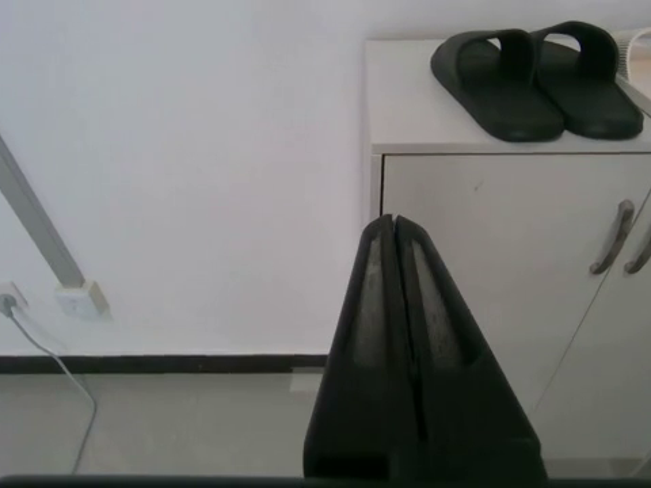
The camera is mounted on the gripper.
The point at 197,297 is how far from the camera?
Depth: 96.9 cm.
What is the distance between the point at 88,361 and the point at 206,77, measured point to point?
Best guess: 80.5 cm.
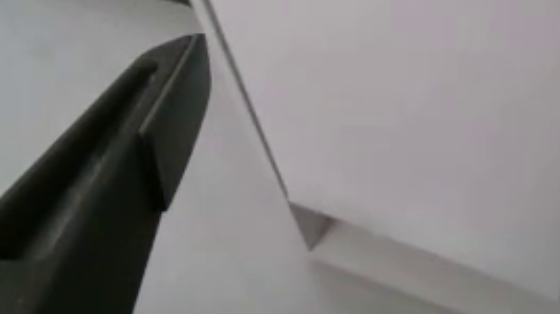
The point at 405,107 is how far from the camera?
Depth: 42.4 cm.
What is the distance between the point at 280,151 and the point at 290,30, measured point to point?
Best guess: 17.3 cm.
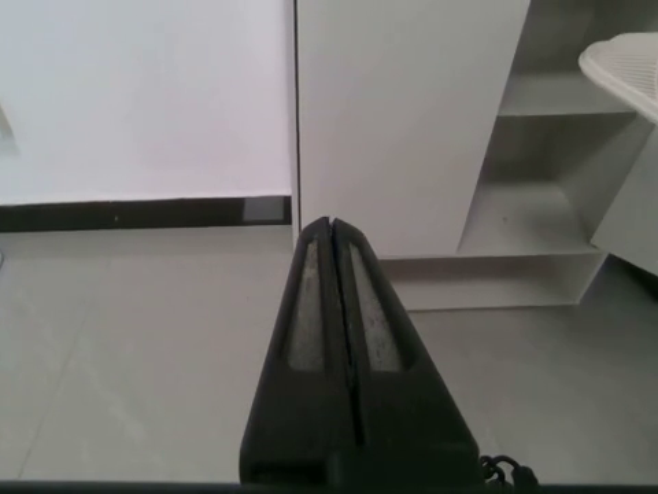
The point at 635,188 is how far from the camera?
Depth: 71.7 cm.
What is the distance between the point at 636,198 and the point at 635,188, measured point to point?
Best guess: 1.6 cm.
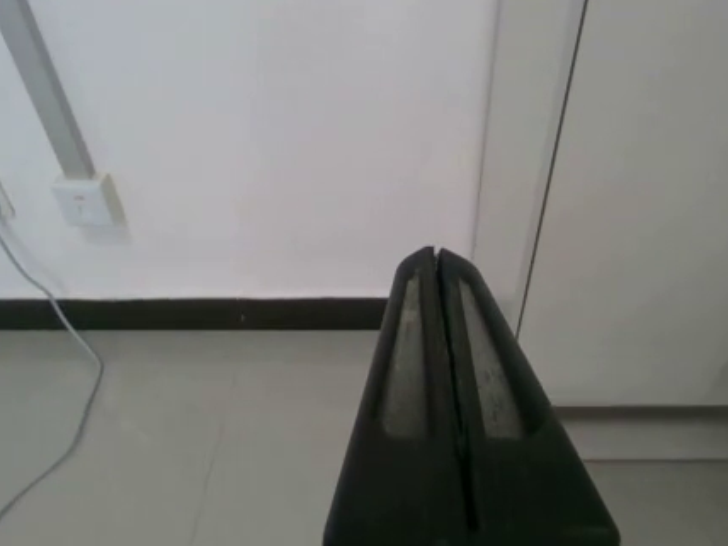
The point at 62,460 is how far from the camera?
Depth: 85.0 cm.
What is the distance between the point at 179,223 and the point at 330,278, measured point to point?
Best guess: 25.8 cm.
